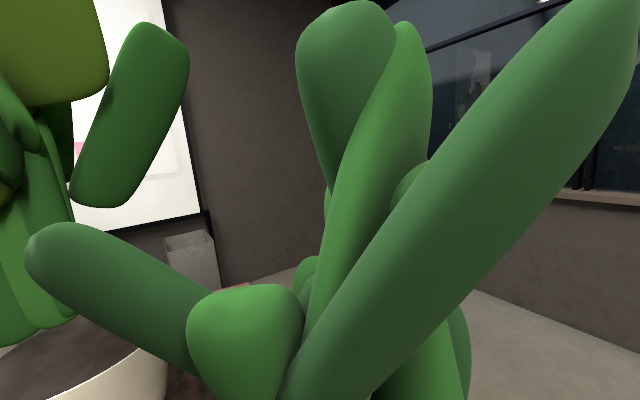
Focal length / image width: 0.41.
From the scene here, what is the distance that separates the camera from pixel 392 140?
0.484ft

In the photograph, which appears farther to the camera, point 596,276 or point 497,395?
point 596,276

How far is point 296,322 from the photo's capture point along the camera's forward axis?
0.598 feet

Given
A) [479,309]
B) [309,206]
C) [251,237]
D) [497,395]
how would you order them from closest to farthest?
[497,395] → [479,309] → [251,237] → [309,206]

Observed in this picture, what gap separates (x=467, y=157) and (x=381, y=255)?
0.158ft

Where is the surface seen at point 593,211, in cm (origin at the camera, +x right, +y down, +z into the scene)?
(154.0, 6.5, 155.6)

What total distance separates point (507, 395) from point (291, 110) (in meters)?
2.577

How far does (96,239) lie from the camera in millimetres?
199

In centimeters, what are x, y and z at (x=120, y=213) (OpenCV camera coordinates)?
(-145.1, 9.8, 201.0)

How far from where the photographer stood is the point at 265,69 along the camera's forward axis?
2524 millimetres

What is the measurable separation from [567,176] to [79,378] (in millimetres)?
719

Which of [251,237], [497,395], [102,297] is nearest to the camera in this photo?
[102,297]

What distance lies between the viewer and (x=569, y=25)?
76 millimetres

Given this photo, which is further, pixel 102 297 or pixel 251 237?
pixel 251 237

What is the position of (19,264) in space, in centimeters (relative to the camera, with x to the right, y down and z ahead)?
(-51.4, 11.0, 47.3)

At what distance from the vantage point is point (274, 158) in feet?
8.798

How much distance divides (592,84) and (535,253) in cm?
225.4

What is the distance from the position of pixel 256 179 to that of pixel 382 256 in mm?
2587

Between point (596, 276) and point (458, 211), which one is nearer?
point (458, 211)

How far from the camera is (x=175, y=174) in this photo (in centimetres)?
216.7

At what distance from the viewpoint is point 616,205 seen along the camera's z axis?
58.04 inches

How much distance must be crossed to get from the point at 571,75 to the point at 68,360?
797 millimetres

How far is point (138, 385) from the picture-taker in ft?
1.719
